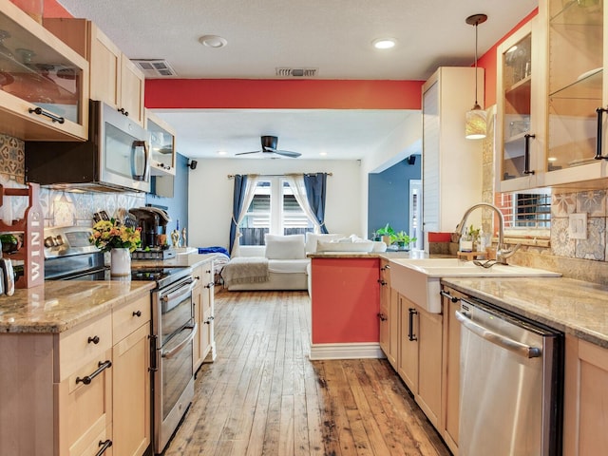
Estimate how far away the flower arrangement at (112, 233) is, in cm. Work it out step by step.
Edge pixels: (90, 235), (140, 236)
Real span ~ 26.2 cm
Span in pixels = sqrt((140 - 90)**2 + (236 - 235)**2) = 50 px
Focal length ~ 390 px
Depth = focal length * real span / span in pixels = 390 * 26.2 / 50 = 204.4 cm
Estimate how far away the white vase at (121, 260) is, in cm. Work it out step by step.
Edge pixels: (120, 248), (120, 276)
Real span ~ 14.9 cm
Span in pixels = 276 - 248 = 28 px
Depth = focal length * real span / span in pixels = 390 * 14.9 / 28 = 207.5 cm
